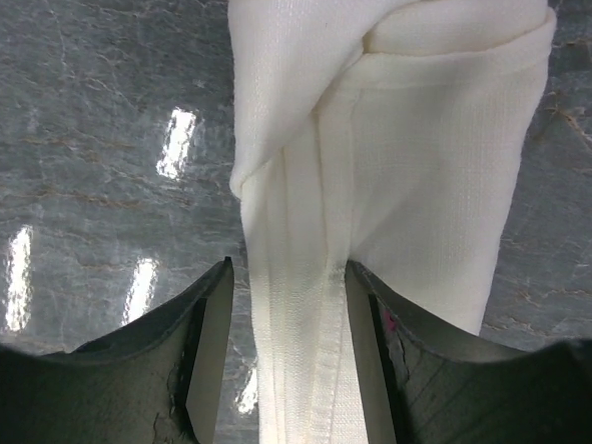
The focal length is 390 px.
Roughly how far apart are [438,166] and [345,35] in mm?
52

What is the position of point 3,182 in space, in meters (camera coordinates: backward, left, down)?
(-0.158, 0.120, -0.016)

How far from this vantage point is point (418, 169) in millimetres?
132

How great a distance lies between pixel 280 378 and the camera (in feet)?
0.594

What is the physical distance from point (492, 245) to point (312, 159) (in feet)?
0.235

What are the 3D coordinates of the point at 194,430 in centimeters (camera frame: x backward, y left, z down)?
(-9.1, 2.3, 4.8)

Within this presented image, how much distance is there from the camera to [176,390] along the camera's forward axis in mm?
77

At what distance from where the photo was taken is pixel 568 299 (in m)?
0.156

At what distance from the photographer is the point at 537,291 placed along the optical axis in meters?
0.156

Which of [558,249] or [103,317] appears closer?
[558,249]

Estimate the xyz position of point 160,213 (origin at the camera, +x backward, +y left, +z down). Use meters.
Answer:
(-0.157, 0.054, -0.003)

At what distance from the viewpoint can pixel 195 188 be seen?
0.495 feet

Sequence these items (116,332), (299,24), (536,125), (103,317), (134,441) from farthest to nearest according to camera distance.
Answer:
(103,317) → (536,125) → (299,24) → (116,332) → (134,441)

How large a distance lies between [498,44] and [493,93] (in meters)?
0.014

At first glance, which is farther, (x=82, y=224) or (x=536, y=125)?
(x=82, y=224)

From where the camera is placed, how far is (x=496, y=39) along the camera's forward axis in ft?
0.357

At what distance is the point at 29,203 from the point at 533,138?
0.638ft

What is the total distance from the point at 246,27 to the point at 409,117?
57 mm

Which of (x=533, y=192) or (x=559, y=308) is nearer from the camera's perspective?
(x=533, y=192)

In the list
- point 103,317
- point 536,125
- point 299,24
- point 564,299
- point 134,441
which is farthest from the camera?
point 103,317

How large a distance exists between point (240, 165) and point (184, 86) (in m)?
0.033

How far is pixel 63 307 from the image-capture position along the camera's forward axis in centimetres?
18.6

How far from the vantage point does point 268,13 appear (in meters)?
0.105
